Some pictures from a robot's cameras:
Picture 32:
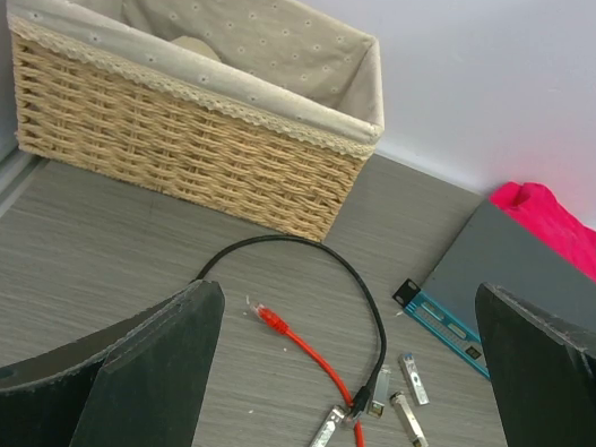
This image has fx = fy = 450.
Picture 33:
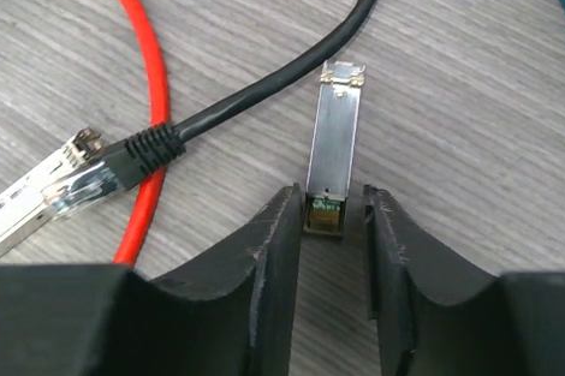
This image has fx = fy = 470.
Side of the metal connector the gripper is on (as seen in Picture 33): right
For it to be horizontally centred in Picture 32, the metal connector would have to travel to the left.
